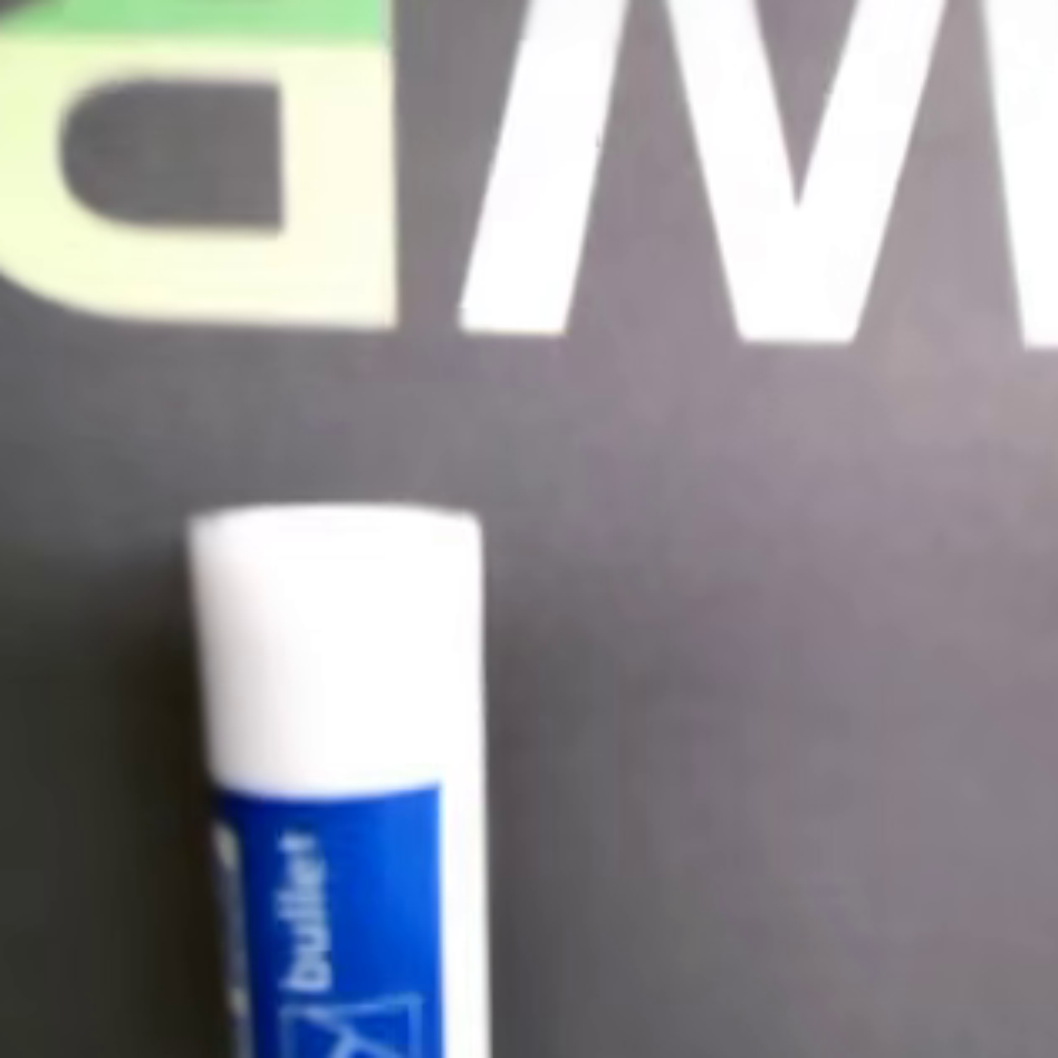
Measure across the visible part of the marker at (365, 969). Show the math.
Real size: about 1.7 cm
Edges: (230, 972), (488, 967)
Apparent size = sqrt((488 - 230)^2 + (972 - 967)^2) = 258 px
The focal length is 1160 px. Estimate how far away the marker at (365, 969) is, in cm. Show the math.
Depth = focal length * real size / apparent size = 1160 * 1.7 / 258 = 7.6 cm
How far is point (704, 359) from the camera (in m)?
0.090
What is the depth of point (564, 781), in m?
0.096
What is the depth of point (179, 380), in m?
0.089
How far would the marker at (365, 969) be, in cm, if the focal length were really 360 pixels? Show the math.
Depth = focal length * real size / apparent size = 360 * 1.7 / 258 = 2.4 cm
